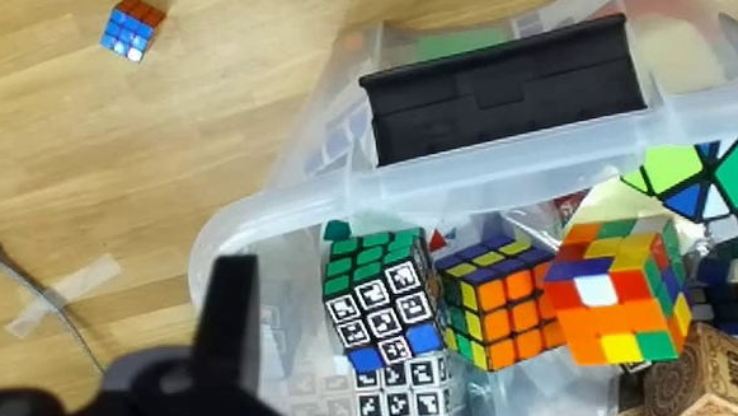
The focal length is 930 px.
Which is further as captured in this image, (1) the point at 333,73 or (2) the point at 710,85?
(1) the point at 333,73

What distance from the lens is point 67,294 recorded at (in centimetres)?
75.8

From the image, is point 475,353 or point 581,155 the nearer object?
point 581,155

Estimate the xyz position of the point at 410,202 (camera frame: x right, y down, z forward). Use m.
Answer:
(0.017, -0.002, 0.374)

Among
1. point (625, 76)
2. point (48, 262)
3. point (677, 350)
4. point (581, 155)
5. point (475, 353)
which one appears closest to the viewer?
point (581, 155)

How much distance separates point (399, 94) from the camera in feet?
1.35

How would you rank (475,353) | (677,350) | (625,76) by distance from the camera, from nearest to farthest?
(625,76) < (677,350) < (475,353)

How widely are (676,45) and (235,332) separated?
1.130 ft

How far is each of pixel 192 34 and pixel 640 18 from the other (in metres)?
0.31

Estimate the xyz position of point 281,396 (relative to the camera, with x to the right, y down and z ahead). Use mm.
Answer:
(-44, 94, 467)

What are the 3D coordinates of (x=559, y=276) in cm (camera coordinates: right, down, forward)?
(10.2, 3.7, 50.4)

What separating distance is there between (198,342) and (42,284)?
2.209 ft

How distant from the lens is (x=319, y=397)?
0.54 meters

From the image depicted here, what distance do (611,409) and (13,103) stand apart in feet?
1.51

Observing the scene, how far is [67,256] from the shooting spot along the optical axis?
73.9 centimetres

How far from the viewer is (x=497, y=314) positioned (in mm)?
531

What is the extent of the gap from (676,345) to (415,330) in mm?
137

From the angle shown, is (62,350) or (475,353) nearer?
(475,353)

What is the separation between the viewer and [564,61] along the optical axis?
400mm

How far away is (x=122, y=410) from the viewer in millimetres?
115

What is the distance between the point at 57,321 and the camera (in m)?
0.77

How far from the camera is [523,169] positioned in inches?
14.02
